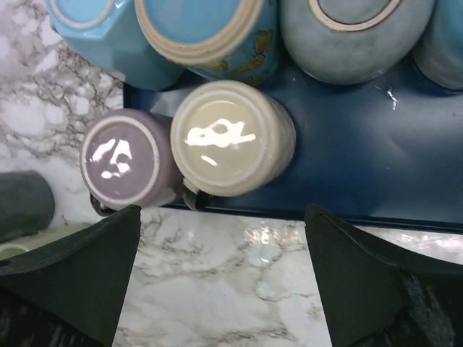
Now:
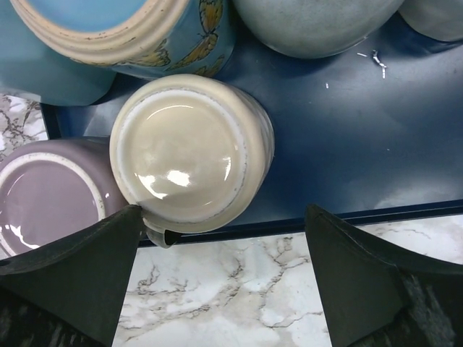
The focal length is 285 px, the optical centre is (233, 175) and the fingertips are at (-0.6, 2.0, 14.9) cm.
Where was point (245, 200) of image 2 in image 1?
[259, 177]
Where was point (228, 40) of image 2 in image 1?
[273, 60]
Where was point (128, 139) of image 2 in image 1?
[186, 119]
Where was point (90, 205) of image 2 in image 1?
[150, 159]
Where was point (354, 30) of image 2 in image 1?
[363, 69]
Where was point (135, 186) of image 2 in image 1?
[184, 153]
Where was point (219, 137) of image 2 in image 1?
[250, 129]
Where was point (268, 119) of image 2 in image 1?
[292, 125]
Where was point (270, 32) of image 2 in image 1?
[304, 60]
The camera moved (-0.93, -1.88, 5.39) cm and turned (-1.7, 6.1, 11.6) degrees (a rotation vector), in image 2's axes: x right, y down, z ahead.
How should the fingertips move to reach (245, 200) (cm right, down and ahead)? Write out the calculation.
In image 1: (259, 177)
Lens distortion: small
Without the rotation = (259, 177) rotated by (1.7, -6.1, -11.6) degrees = (228, 166)
Shift in y = 166 - 200 = -34 px
Pixels from centre = 166 - 175 = -9 px
Depth = (focal length * move down - pixels from centre * move ahead) / shift = (285 * (-1.88) - (-9) * 5.39) / (-34) = (-535.8 - (-48.51)) / (-34) = -487.29 / (-34) = 14.3 cm
Right of the camera = (x - centre x) * depth / focal length = (245 - 233) * 14.3 / 285 = 0.6 cm
Down from the camera = (y - centre y) * depth / focal length = (200 - 175) * 14.3 / 285 = 1.3 cm
From the fingertips = (right, down, depth) - fingertips = (0.6, 1.3, 14.3) - (-0.6, 2.0, 14.9) = (1.2, -0.7, -0.6) cm
Would the fingertips close on that exact spot? yes
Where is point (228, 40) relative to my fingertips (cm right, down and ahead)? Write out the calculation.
In image 1: (273, 60)
Lens distortion: small
Without the rotation = (273, 60) rotated by (1.7, -6.1, -11.6) degrees = (218, 48)
Shift in x = 218 - 228 = -10 px
Pixels from centre = 218 - 233 = -15 px
Depth = (focal length * move right - pixels from centre * move ahead) / shift = (285 * (-0.93) - (-15) * 5.39) / (-10) = (-265.05 - (-80.85)) / (-10) = -184.2 / (-10) = 18.4 cm
Right of the camera = (x - centre x) * depth / focal length = (228 - 233) * 18.4 / 285 = -0.3 cm
Down from the camera = (y - centre y) * depth / focal length = (40 - 175) * 18.4 / 285 = -8.7 cm
From the fingertips = (right, down, depth) - fingertips = (-0.3, -8.7, 18.4) - (-0.6, 2.0, 14.9) = (0.3, -10.7, 3.5) cm
Would the fingertips close on that exact spot? no
